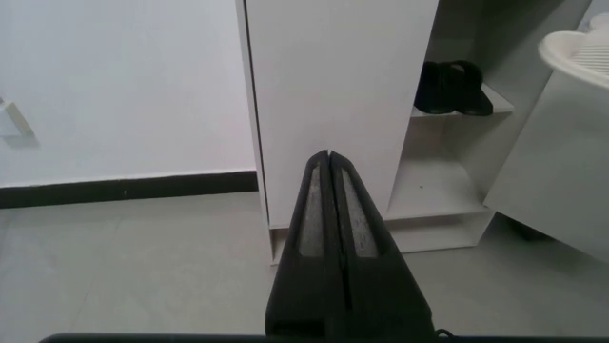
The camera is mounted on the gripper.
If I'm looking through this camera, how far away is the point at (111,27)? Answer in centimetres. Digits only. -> 68.9
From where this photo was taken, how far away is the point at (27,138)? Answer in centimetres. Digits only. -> 83.2
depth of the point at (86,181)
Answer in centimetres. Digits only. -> 93.6
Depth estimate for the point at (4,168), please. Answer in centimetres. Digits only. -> 88.2
